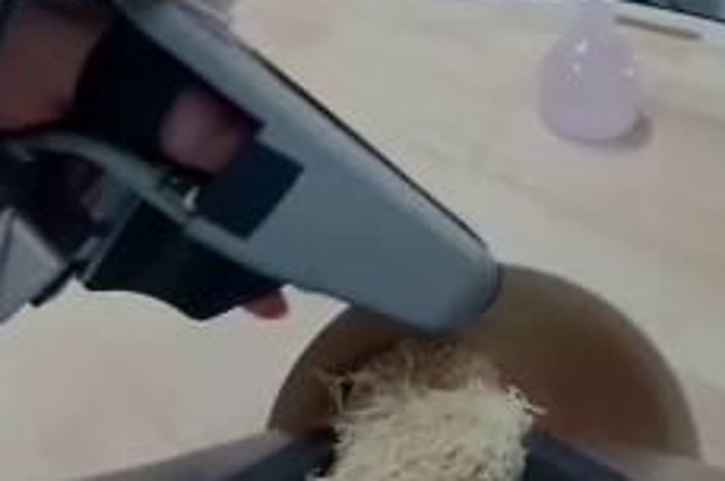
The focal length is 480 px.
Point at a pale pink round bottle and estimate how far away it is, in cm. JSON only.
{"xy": [590, 87], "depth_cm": 32.4}
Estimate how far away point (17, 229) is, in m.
0.086
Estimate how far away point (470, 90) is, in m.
0.415
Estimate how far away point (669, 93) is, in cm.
38.3
